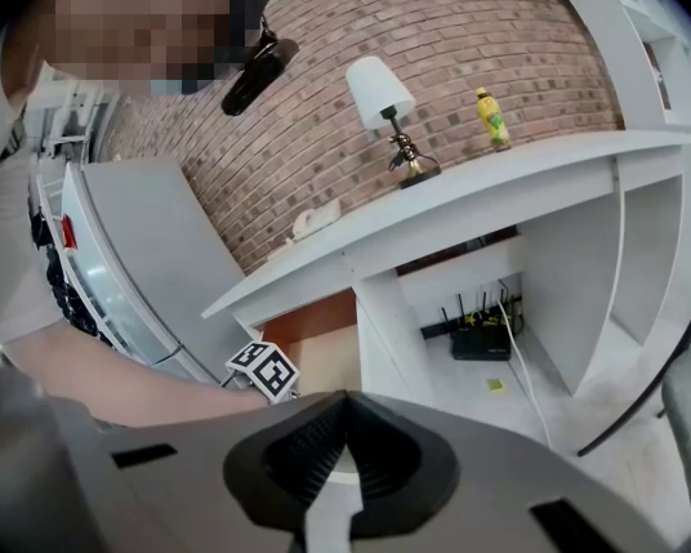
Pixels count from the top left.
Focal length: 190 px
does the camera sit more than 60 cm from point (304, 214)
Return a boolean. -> True
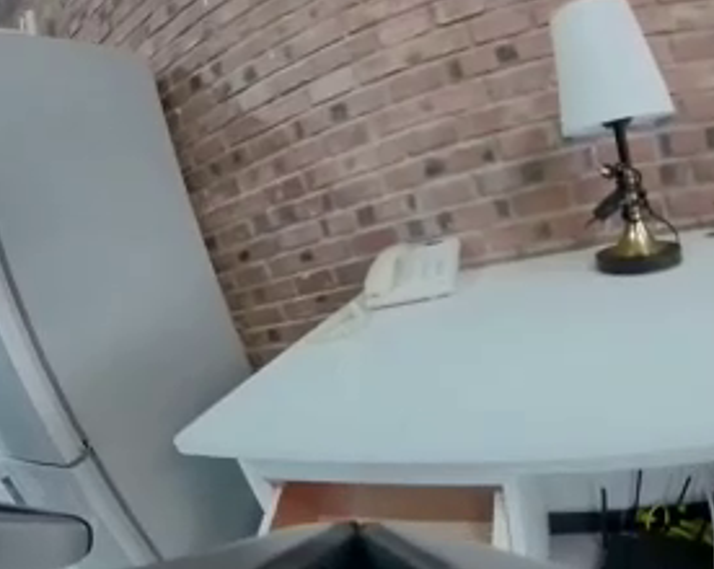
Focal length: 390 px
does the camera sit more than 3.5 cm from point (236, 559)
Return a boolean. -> True
